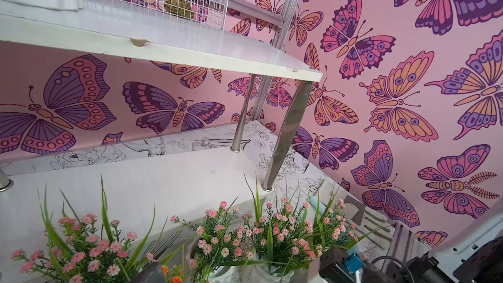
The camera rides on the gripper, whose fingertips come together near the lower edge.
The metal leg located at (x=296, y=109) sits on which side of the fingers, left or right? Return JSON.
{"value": "right"}
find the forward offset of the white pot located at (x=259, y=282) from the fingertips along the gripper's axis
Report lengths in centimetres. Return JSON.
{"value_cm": 16}
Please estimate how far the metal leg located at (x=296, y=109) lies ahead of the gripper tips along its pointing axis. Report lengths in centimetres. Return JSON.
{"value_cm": 34}
